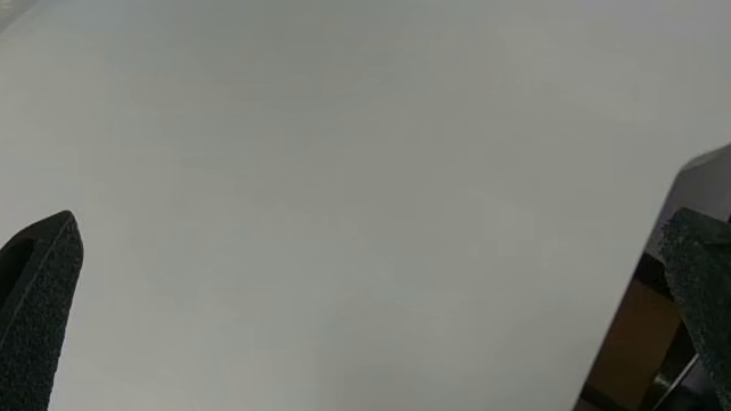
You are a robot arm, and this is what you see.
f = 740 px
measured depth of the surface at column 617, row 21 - 45cm
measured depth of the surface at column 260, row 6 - 40cm
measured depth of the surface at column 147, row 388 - 29cm
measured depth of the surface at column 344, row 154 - 37cm
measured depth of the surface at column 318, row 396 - 30cm
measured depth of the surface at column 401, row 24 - 41cm
